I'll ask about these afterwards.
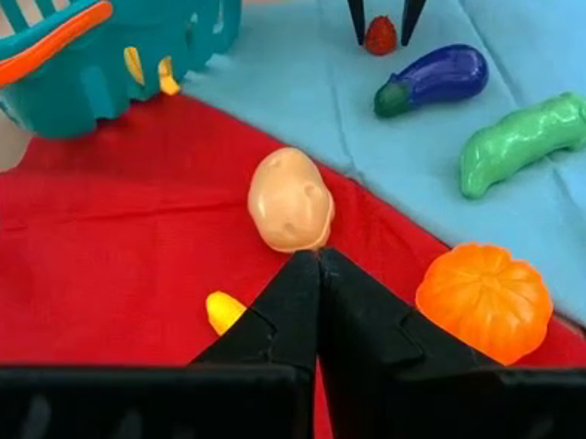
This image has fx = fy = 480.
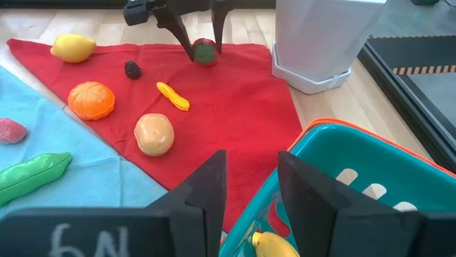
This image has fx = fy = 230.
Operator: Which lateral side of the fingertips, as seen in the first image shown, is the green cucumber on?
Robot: Right
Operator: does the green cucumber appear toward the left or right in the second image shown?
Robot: Left
